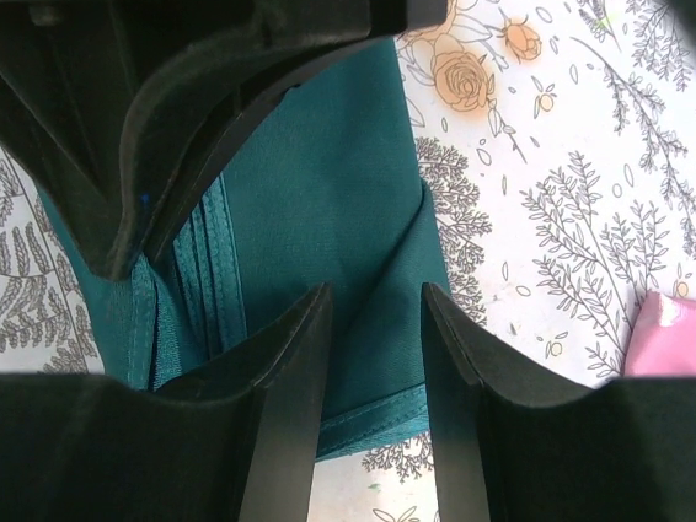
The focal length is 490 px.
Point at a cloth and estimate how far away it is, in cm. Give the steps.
Pixel: (322, 199)
Endpoints: (100, 347), (435, 226)
Span in pixels = √((435 - 100)² + (347 - 226)²) = 356 px
Actual span ≈ 11.9 cm
Depth = focal length × actual span / span in pixels = 490 × 11.9 / 356 = 16.4 cm
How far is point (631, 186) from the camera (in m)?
0.233
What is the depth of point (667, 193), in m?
0.241
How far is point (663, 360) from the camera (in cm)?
21.7
